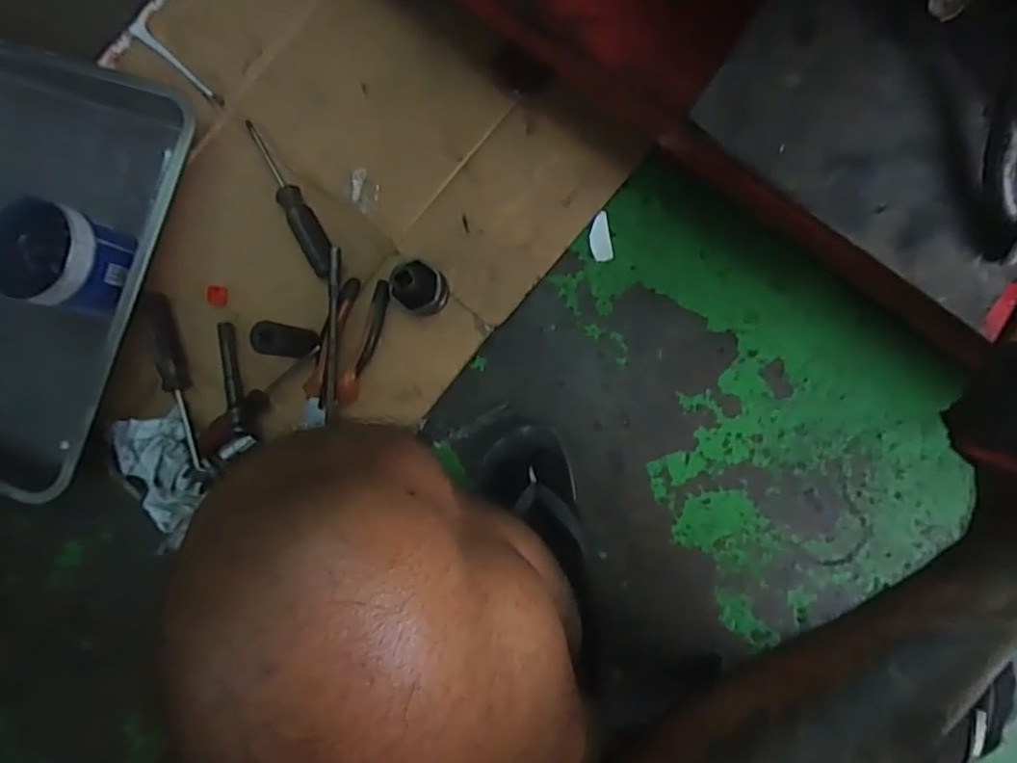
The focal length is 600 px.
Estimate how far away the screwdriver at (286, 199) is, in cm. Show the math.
Edges: (245, 119), (329, 276)
Real span across the line of sight ≈ 18.1 cm
Span in pixels = sqrt((329 - 245)^2 + (276 - 119)^2) = 178 px
Distance = focal length * real span / span in pixels = 600 * 18.1 / 178 = 61.0 cm
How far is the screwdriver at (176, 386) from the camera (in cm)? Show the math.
Edges: (150, 291), (202, 472)
Real span across the line of sight ≈ 19.7 cm
Span in pixels = sqrt((202 - 150)^2 + (472 - 291)^2) = 188 px
Distance = focal length * real span / span in pixels = 600 * 19.7 / 188 = 62.9 cm
